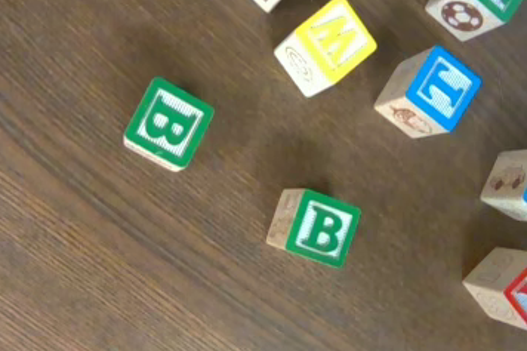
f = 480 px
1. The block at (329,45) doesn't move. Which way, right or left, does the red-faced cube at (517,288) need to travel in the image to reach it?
Left
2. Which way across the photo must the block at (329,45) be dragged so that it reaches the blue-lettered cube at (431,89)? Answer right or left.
Right
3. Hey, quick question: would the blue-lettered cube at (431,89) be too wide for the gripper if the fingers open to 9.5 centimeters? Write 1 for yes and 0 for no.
0
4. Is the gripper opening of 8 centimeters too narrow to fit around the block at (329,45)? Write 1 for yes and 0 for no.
0
